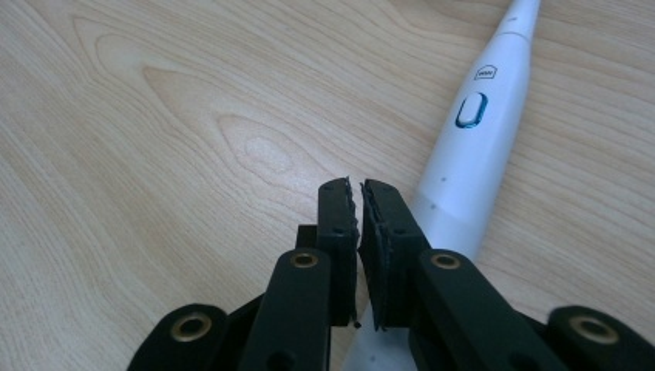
Q1. Does the point at (x=44, y=161) or the toothbrush handle at (x=471, y=139) sit farther from the camera?
A1. the point at (x=44, y=161)

Q2. How far is the toothbrush handle at (x=471, y=139) to the point at (x=456, y=64)?
A2. 5.0 cm

Q3. Which one is more in the foreground, the point at (x=509, y=121) or the point at (x=302, y=138)?
A3. the point at (x=509, y=121)

Q4. Depth to the point at (x=652, y=130), please.
A4. 12.7 cm

Q5. The point at (x=319, y=101) is how far from the camera?
A5. 15.1 cm

Q6. How far is the point at (x=44, y=161) from the point at (x=652, y=130)?
A6. 25.8 cm

